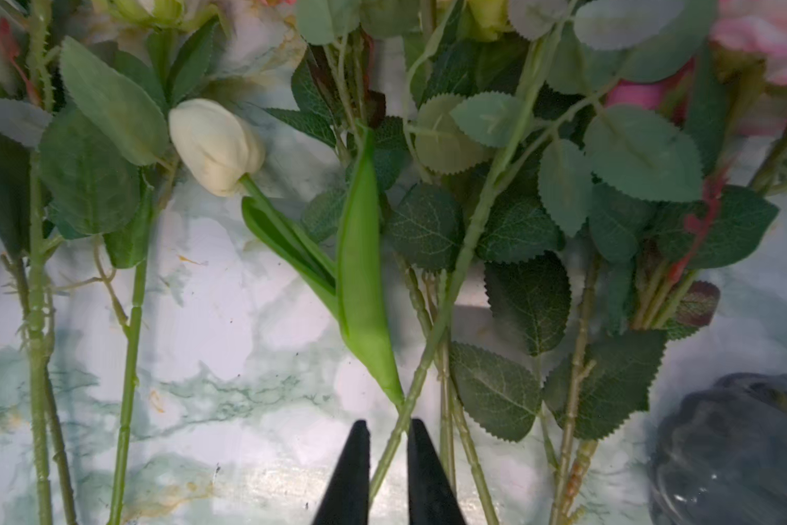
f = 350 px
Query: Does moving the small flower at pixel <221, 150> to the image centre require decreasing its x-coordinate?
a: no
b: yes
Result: a
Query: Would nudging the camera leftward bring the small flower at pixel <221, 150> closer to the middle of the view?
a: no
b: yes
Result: b
